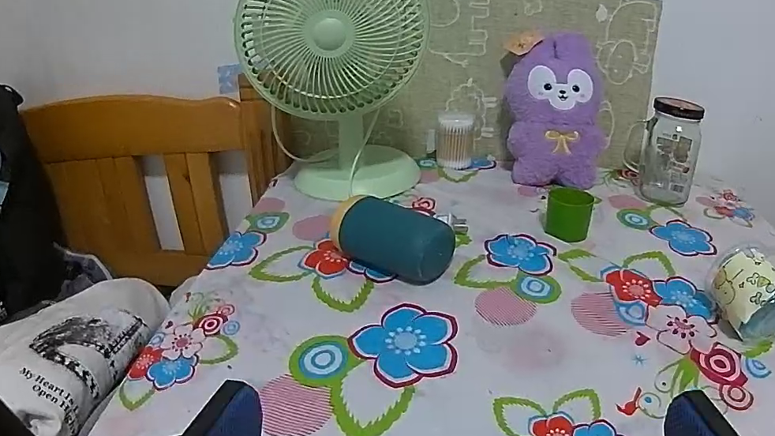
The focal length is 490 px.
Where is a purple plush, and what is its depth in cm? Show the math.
Pixel: (556, 123)
Edges: (509, 114), (600, 110)
Size in pixels = √((600 − 509)² + (114 − 110)²) = 91 px
Physical size ≈ 12.8 cm
Depth = focal length × physical size ÷ size in pixels = 490 × 12.8 ÷ 91 = 68.9 cm
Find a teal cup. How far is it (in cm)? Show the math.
Pixel: (397, 239)
Edges: (332, 218), (452, 261)
Size in pixels = √((452 − 332)² + (261 − 218)²) = 127 px
Physical size ≈ 12.3 cm
Depth = focal length × physical size ÷ size in pixels = 490 × 12.3 ÷ 127 = 47.5 cm
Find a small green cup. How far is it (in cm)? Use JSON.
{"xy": [568, 214], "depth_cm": 52.0}
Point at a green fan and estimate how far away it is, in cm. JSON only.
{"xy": [334, 44], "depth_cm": 46.8}
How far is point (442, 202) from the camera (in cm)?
61.2
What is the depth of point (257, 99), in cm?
66.0
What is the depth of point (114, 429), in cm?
26.3
